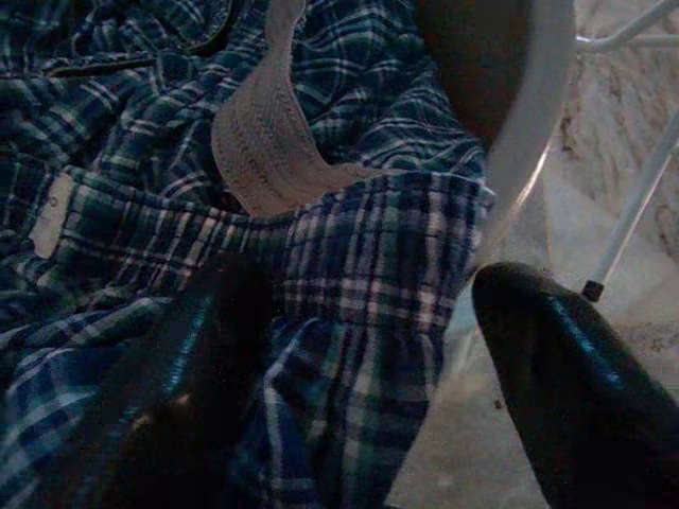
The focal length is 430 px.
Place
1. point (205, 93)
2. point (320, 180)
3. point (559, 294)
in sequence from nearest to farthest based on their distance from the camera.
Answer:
point (559, 294) → point (320, 180) → point (205, 93)

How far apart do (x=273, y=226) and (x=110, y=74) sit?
3.50 inches

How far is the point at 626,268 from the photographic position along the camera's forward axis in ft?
2.317

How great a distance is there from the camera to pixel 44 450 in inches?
2.83

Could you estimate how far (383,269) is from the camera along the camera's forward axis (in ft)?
0.274

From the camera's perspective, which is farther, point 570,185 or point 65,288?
point 570,185

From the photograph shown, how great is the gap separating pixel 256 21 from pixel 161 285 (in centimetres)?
11.5

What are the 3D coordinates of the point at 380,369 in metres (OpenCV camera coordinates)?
(0.006, 0.021, 0.079)

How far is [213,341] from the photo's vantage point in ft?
0.229

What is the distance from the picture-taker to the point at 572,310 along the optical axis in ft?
0.233

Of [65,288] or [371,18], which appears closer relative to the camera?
[65,288]

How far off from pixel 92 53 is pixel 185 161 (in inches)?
2.91

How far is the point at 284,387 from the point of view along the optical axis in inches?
3.14

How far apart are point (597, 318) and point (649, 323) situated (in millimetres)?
751

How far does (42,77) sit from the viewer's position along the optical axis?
0.139m

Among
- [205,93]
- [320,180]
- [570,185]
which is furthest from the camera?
[570,185]

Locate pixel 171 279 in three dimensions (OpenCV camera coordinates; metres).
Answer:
(-0.045, 0.006, 0.110)

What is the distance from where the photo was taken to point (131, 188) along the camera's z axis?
11.2 cm

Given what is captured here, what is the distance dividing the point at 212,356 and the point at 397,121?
87mm

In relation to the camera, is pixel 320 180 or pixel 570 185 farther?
pixel 570 185

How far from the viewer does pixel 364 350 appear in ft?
0.267

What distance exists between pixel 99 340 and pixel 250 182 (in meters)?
0.052

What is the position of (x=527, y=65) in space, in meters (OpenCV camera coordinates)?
(0.055, -0.057, 0.129)
